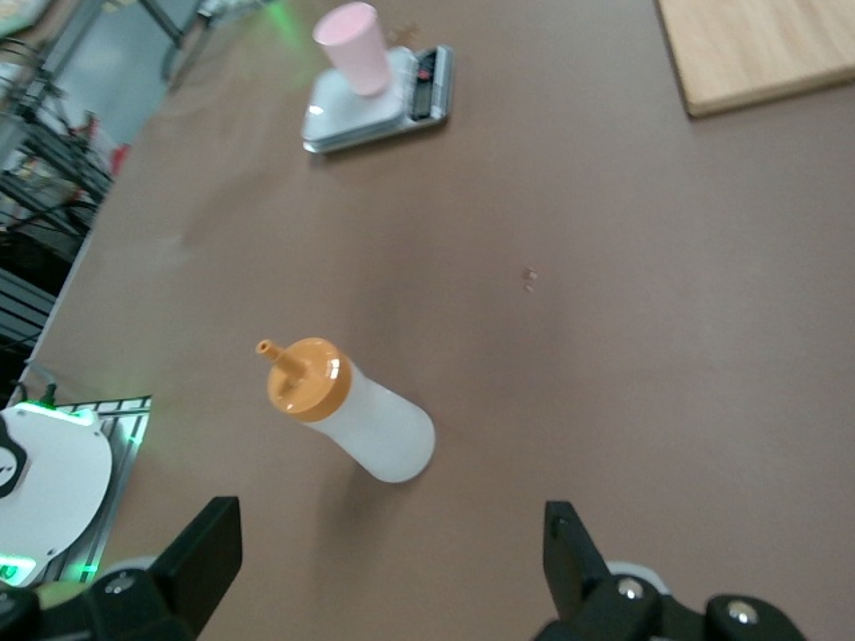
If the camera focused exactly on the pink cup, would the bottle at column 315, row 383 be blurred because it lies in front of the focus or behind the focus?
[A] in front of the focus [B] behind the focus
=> [A] in front of the focus
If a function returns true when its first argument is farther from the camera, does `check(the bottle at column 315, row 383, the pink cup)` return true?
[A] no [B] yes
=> [A] no
